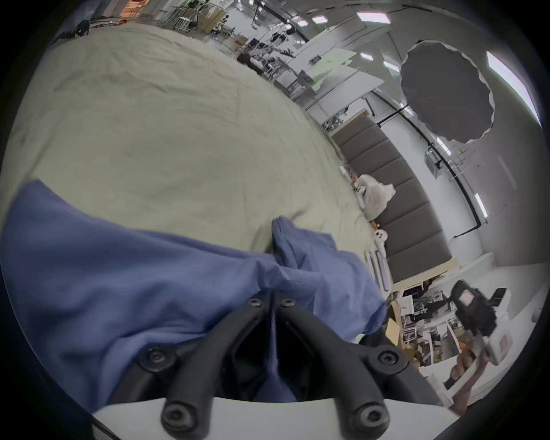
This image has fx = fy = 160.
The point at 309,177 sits 34.5 cm from the camera.
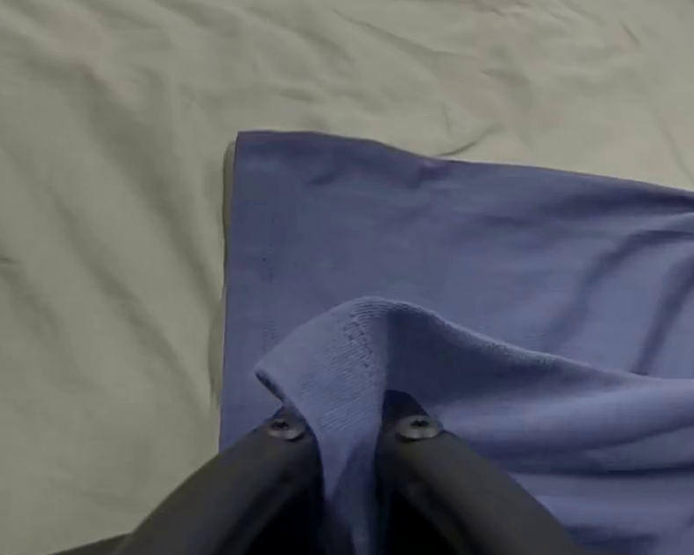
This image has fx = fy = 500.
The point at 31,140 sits 22.9 cm from the camera.
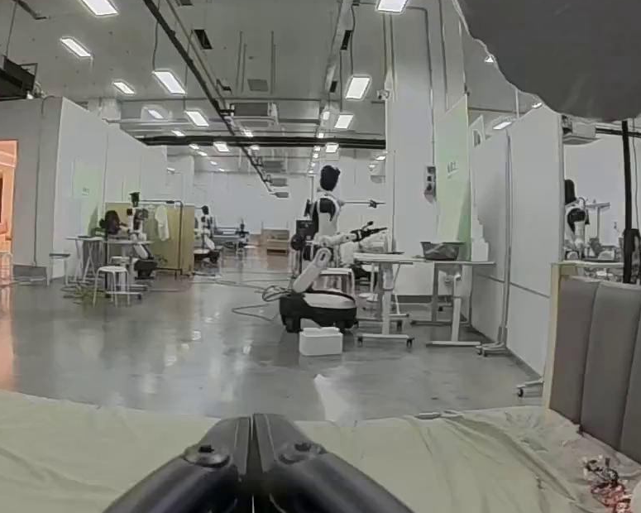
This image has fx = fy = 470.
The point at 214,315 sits 496.9 cm from the camera.
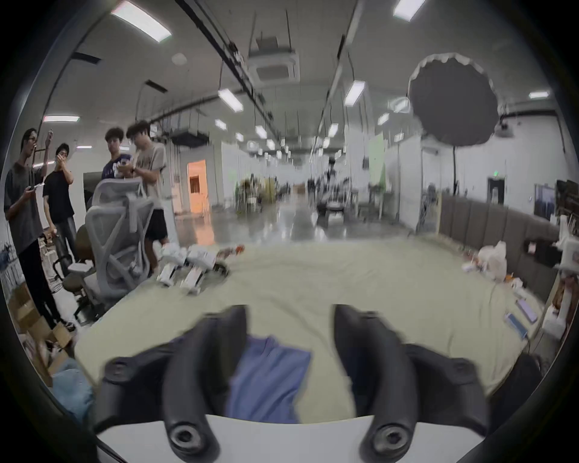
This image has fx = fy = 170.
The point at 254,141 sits 682.1 cm from the camera.
